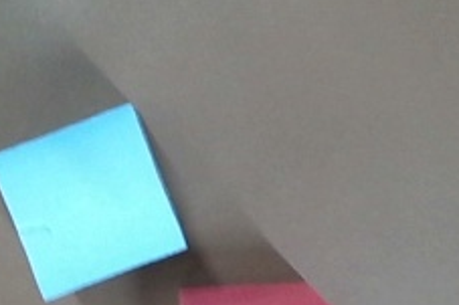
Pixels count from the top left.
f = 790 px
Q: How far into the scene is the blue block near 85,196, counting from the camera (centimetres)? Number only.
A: 30.3
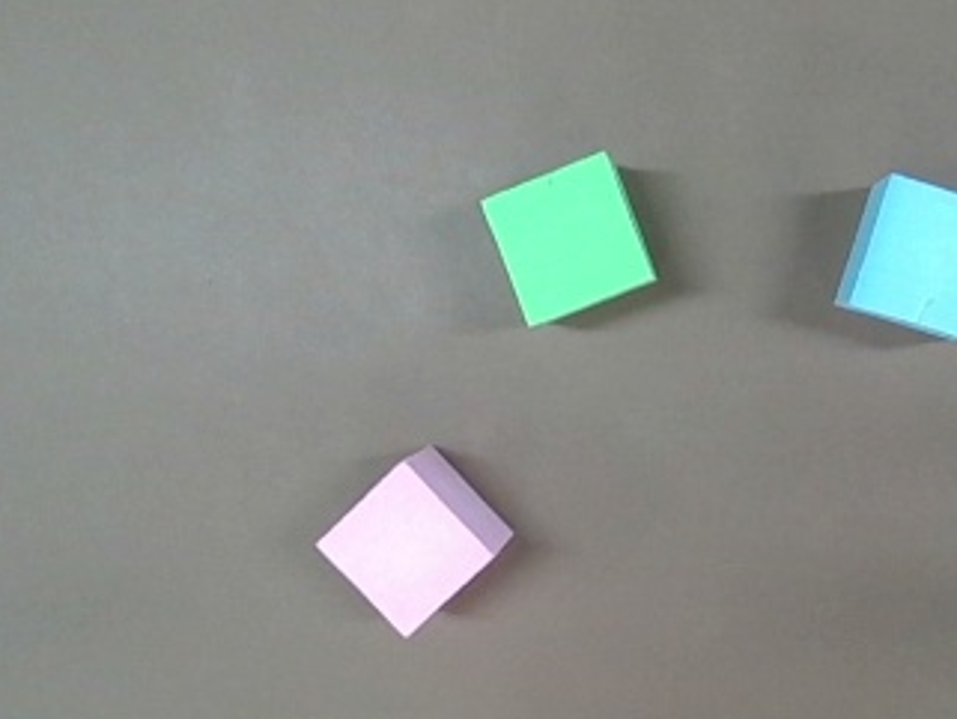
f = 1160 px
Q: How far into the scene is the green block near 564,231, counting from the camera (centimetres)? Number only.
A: 51.2
